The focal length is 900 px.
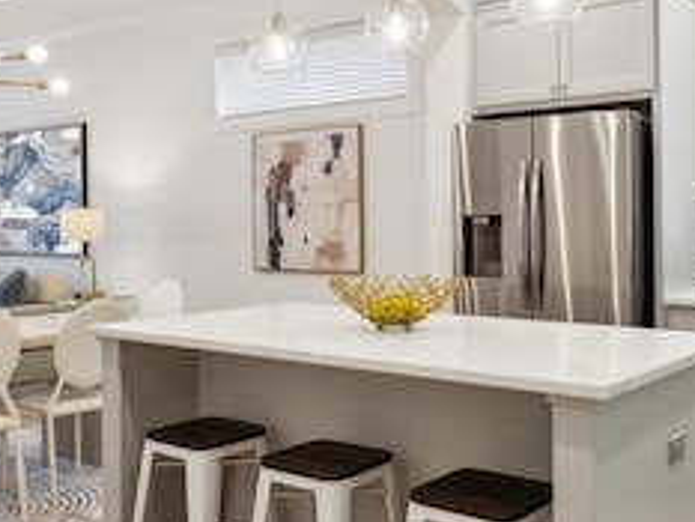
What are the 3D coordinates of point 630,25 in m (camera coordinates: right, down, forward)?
(1.25, -1.04, 3.88)

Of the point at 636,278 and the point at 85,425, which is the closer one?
the point at 636,278

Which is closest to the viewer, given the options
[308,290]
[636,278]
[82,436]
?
[636,278]

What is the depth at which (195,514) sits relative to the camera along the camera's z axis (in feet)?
9.08

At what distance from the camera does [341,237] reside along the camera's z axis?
5539 millimetres

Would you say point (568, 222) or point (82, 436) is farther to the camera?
point (82, 436)

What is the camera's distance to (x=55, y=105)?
7.72 m

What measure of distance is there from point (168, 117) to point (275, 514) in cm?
433

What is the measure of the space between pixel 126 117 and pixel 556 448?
18.8ft

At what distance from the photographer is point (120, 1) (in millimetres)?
6572

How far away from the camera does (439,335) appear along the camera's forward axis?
272 cm

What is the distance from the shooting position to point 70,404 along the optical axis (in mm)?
4265

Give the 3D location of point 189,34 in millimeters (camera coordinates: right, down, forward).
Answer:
(-1146, -1664, 6576)

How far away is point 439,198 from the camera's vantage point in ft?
14.6

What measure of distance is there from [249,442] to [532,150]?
6.37 ft

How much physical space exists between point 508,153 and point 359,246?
156 cm

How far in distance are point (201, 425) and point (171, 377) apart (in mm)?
255

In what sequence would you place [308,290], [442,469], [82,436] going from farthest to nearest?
[308,290], [82,436], [442,469]

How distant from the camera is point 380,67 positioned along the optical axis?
5392 millimetres

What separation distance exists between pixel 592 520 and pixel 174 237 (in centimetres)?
513

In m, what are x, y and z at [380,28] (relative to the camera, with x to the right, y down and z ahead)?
(0.11, -0.76, 2.89)

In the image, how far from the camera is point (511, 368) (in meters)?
2.11
